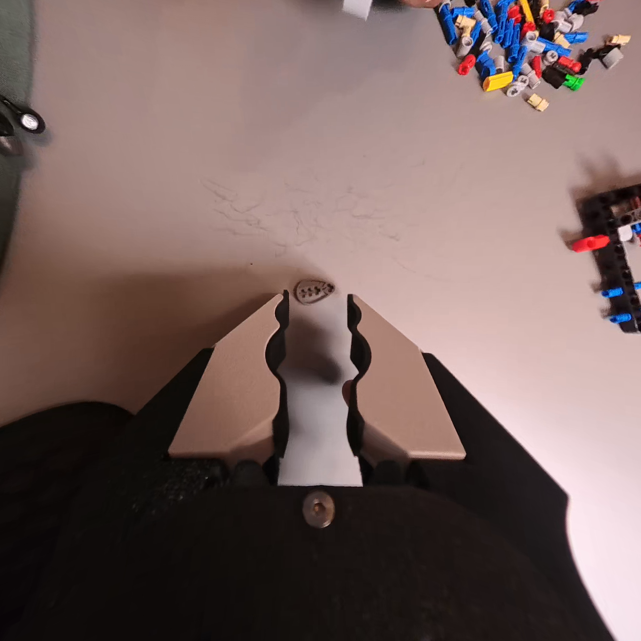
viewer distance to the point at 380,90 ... 0.178 meters
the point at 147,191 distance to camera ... 0.167 meters
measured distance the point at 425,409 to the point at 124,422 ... 0.156 meters
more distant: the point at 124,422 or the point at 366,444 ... The point at 124,422
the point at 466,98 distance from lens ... 0.179 meters
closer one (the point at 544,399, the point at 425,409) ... The point at 425,409
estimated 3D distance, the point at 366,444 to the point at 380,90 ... 0.215 meters
